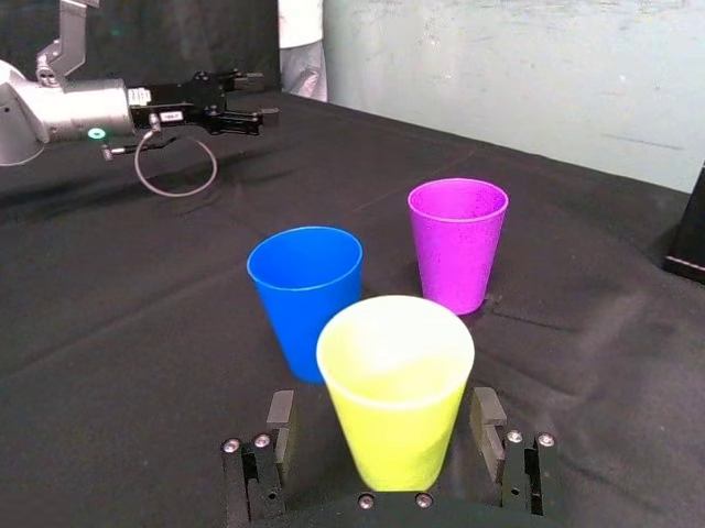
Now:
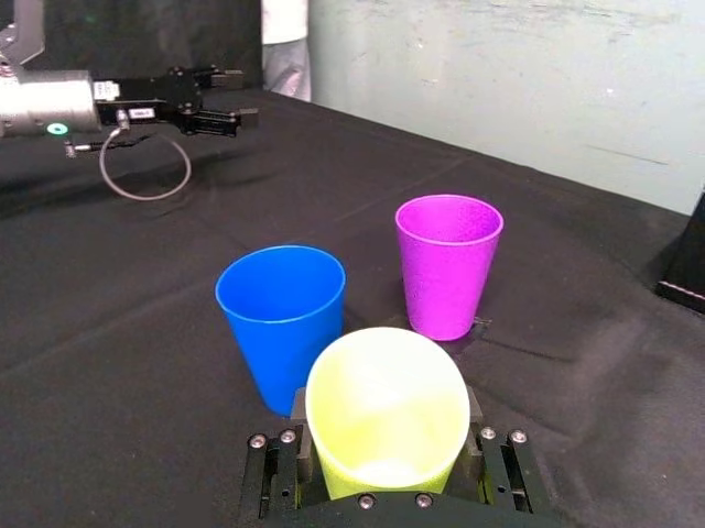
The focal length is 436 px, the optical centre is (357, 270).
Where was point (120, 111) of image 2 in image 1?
[152, 115]
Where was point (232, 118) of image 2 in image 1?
[255, 117]
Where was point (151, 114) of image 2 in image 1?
[180, 117]
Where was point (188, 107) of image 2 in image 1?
[214, 108]
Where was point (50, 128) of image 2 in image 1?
[90, 133]
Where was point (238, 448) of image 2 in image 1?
[270, 409]
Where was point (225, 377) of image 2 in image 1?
[256, 350]
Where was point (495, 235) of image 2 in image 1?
[500, 212]
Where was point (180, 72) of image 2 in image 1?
[205, 76]
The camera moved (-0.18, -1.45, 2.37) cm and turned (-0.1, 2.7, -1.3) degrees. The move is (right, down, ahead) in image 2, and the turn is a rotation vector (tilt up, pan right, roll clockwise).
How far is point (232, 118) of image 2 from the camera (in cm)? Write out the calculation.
Same point in image 1: (255, 117)
Lens distortion: small
With the camera's turn undone = (255, 117) rotated by (0.1, -2.7, 1.3) degrees = (237, 112)
Shift in y = 112 - 118 = -6 px, too small to triangulate
Depth by eye ≈ 42.7 cm
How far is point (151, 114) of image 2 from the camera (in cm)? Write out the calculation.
Same point in image 1: (180, 117)
Lens distortion: small
With the camera's turn undone = (180, 117) rotated by (0.1, -2.7, 1.3) degrees = (159, 109)
Shift in x = 159 - 151 = 8 px, too small to triangulate
Depth by eye ≈ 42.2 cm
